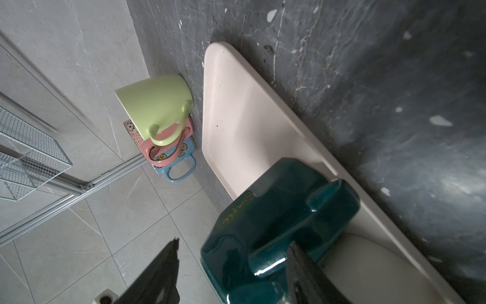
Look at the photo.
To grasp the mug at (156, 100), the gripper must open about 4 in.
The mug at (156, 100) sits 10 in from the camera.
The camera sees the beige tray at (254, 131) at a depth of 8 in.
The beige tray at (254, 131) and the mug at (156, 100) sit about 6 in from each other.
